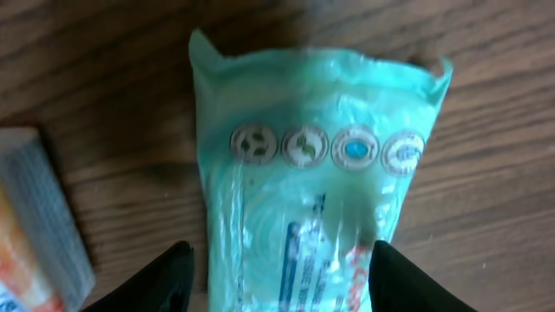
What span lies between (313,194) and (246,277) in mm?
42

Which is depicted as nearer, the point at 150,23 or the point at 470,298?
the point at 150,23

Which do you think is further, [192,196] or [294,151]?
[192,196]

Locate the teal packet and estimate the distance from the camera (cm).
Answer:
(303, 173), 8.7 cm

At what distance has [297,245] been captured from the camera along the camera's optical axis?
0.098 m

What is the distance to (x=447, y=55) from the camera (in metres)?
0.096

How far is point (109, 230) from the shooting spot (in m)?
0.119

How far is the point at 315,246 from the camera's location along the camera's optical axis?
0.098 meters

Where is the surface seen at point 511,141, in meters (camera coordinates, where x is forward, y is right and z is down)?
(0.116, 0.097, -0.006)

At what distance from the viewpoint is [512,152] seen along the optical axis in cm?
11.9

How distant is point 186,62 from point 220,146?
30mm

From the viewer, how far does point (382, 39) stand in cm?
9.2

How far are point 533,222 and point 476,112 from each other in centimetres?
8.0

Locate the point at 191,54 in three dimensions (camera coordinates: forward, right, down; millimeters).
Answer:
(80, -25, -29)

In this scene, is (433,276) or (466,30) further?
(433,276)

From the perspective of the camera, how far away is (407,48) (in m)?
0.094

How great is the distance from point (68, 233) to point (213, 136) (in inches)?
2.90

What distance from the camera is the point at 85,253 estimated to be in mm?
117
